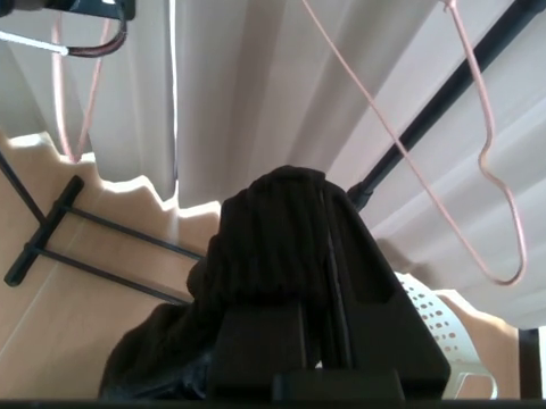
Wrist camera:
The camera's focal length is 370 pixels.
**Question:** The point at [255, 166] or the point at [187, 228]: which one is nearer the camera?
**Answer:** The point at [255, 166].

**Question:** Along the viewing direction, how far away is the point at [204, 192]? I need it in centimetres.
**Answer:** About 129 cm.

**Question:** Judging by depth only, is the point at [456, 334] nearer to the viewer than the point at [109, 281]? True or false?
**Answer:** True.

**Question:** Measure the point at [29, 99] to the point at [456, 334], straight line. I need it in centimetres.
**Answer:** About 150 cm.

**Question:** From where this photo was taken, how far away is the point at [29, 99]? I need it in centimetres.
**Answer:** About 120 cm.

